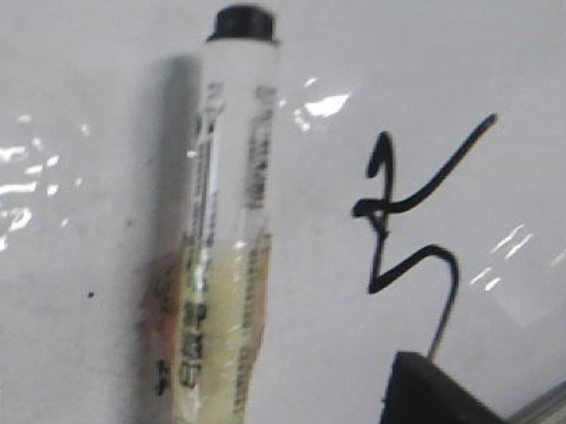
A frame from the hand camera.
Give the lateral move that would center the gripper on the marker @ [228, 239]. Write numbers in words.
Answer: eight millimetres to the right
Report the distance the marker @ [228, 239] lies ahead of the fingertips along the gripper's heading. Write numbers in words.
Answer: thirty-five millimetres
